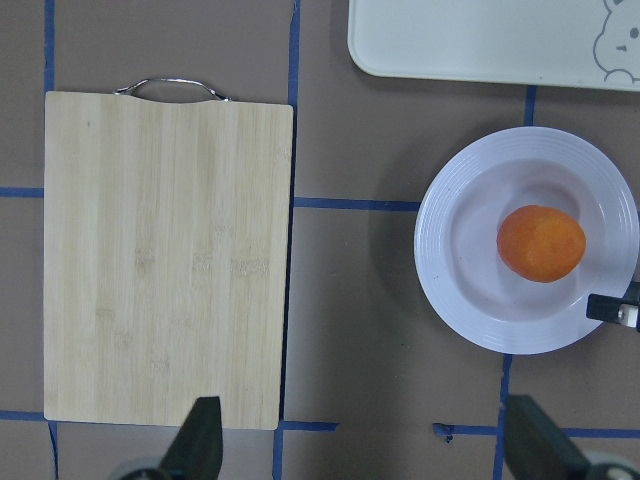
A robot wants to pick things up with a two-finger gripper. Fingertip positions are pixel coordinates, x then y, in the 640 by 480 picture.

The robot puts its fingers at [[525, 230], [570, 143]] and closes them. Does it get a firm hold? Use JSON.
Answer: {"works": false, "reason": "finger_hits_object"}

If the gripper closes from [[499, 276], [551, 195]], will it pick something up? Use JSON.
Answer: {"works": true}

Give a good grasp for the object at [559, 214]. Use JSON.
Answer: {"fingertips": [[525, 289], [549, 196]]}

